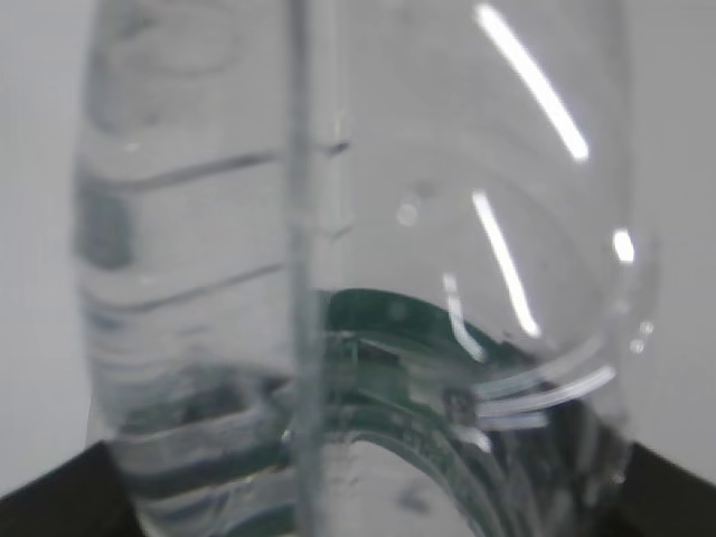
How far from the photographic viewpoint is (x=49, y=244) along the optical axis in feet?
1.296

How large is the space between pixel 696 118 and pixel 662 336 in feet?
0.405

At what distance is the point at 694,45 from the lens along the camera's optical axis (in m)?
0.308

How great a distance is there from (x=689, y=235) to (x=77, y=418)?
44.7cm

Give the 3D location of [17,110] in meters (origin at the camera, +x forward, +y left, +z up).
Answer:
(0.357, 0.222, 0.090)

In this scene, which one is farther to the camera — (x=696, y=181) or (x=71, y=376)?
(x=71, y=376)

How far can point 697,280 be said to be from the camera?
0.304m

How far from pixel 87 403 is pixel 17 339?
0.113 metres

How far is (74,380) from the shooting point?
0.427 m

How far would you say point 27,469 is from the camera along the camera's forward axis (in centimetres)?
36.6

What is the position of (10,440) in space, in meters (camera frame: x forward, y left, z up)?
(0.348, 0.221, -0.121)

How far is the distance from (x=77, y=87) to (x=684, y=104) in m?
0.427

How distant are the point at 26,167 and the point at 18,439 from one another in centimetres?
17.7

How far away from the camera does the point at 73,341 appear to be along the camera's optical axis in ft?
1.408

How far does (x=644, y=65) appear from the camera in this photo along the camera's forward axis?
1.089ft

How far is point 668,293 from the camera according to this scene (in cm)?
31.6

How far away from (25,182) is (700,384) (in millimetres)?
423

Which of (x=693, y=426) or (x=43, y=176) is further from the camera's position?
(x=43, y=176)

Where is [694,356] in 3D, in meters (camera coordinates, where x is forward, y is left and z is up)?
(0.297, -0.179, -0.058)

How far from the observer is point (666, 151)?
32.2 centimetres

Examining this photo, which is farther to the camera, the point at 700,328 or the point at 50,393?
the point at 50,393
